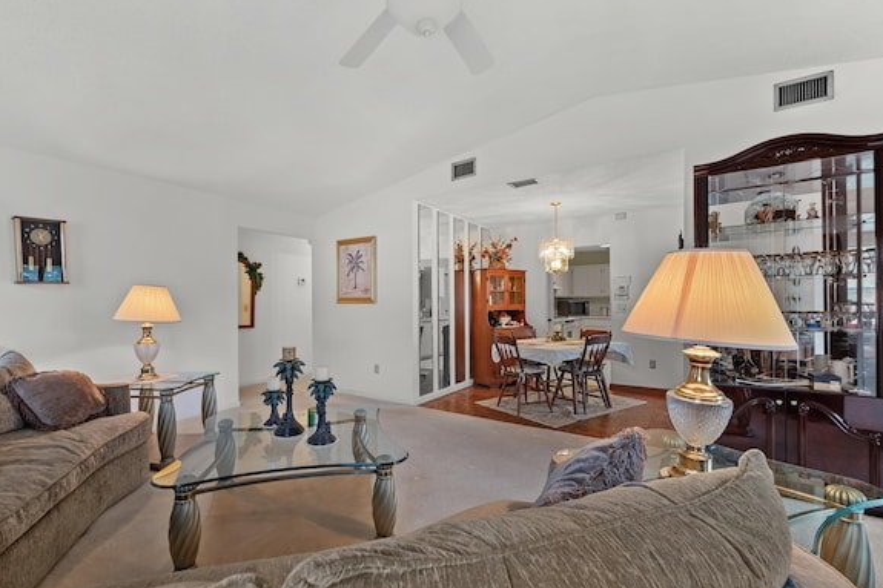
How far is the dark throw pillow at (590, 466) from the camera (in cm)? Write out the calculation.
Endpoints: (535, 503), (643, 431)
Physical span ≈ 32.3 cm
Apparent span = √((643 − 535)² + (503 − 431)²) = 130 px
Focal length ≈ 420 px
Depth = focal length × physical span / apparent span = 420 × 32.3 / 130 = 104.4 cm
